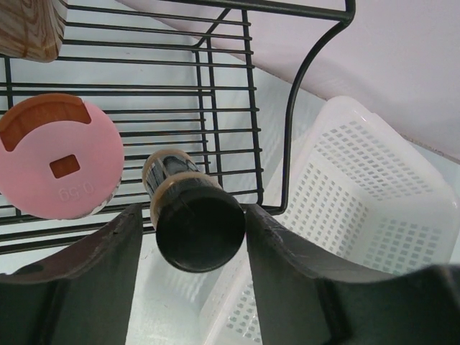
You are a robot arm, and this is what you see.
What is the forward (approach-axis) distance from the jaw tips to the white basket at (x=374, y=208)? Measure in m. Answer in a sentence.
Moving straight along its axis, the tool tip reaches the level of the white basket at (x=374, y=208) after 0.187 m.
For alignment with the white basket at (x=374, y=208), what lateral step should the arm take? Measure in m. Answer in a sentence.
The lateral move that lines the hand up with the white basket at (x=374, y=208) is 0.280 m right.
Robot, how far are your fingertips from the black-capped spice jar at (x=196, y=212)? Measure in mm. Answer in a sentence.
The gap from the gripper tips to the black-capped spice jar at (x=196, y=212) is around 25 mm.
